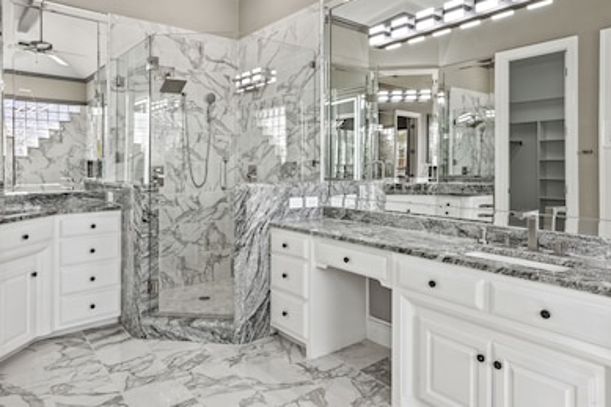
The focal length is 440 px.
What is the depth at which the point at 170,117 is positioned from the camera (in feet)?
12.2

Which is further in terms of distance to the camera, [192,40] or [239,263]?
[192,40]

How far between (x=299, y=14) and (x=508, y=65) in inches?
77.3

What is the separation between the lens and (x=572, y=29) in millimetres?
2112

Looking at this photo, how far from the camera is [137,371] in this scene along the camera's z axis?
267 centimetres

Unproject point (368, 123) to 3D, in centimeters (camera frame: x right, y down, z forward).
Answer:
(45, -59, 321)

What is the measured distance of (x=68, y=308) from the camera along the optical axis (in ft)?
10.1

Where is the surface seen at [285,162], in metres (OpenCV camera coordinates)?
(-0.19, -0.38, 3.92)

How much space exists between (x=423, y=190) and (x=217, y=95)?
228cm

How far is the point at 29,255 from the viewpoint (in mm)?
2777

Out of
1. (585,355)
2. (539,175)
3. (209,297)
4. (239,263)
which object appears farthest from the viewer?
(209,297)

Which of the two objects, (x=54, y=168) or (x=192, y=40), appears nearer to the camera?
(x=54, y=168)

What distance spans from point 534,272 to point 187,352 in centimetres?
214

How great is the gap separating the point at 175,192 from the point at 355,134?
64.7 inches

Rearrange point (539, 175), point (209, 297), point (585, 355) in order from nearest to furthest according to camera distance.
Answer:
point (585, 355) → point (539, 175) → point (209, 297)

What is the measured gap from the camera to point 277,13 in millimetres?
3965

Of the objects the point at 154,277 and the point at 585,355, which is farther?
the point at 154,277

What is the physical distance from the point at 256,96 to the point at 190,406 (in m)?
2.75

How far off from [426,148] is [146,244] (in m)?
2.12

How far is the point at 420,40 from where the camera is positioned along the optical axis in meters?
2.79

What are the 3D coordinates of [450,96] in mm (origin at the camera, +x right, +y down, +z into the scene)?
(850, -645, 2643)

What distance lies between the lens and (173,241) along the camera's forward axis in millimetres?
3769

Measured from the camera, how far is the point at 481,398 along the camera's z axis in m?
2.03
